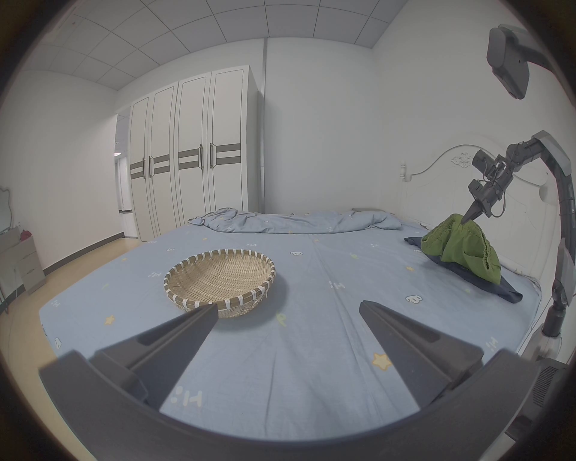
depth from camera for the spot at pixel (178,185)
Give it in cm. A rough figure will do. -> 134 cm.
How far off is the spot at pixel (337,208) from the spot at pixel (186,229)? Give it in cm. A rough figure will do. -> 167 cm.
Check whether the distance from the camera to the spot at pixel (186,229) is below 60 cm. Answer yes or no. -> No.
